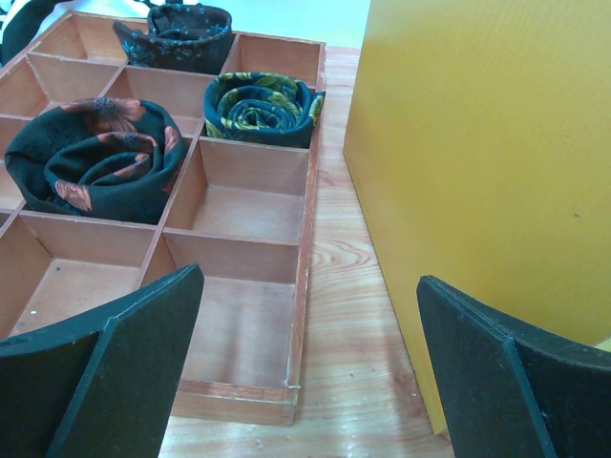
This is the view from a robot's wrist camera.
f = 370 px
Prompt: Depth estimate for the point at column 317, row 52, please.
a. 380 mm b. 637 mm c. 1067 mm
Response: a.

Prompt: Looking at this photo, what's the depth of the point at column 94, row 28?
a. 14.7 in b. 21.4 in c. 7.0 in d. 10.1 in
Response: a.

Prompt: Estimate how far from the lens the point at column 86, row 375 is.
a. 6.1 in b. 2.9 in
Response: b.

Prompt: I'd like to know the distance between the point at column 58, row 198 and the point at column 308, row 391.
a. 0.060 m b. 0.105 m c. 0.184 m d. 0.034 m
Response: c.

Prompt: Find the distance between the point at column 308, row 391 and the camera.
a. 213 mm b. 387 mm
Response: a.

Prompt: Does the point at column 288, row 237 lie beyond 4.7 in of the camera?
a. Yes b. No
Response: a.

